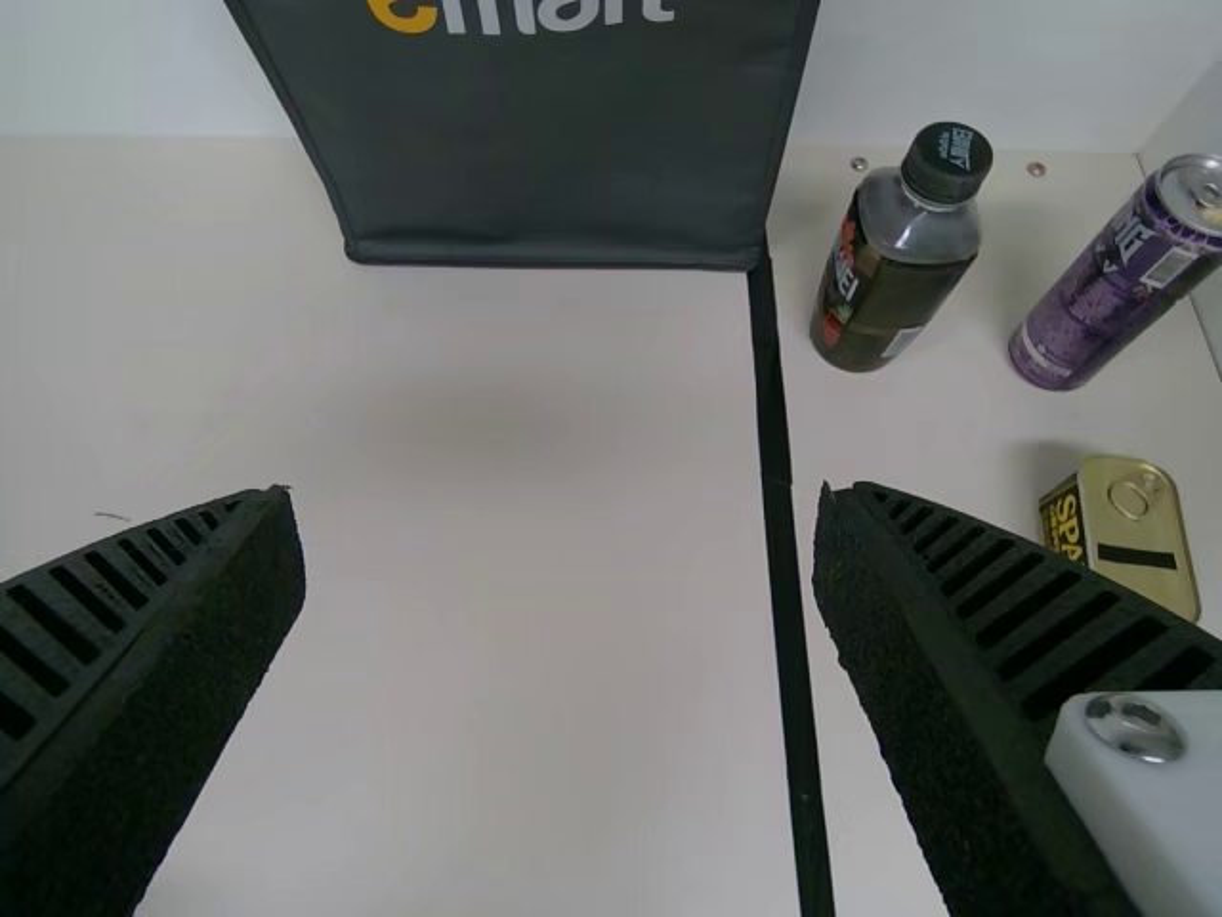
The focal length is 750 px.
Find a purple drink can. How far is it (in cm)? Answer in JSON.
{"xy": [1119, 279], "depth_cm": 41.1}
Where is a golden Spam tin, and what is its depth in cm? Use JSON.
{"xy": [1127, 537], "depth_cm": 41.3}
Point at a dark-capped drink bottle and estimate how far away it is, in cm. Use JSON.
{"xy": [900, 268], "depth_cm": 40.7}
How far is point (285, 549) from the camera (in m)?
0.108
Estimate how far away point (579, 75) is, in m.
0.407
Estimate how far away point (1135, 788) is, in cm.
5.5
